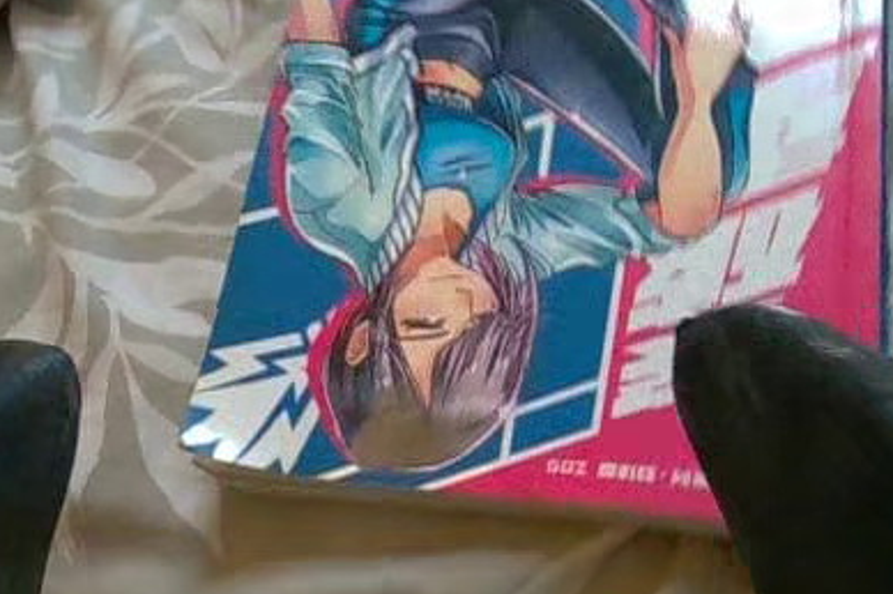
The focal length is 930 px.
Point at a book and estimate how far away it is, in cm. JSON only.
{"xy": [574, 118], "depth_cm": 21.9}
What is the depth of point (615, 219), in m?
0.206
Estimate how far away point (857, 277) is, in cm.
18.1
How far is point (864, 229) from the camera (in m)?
0.183
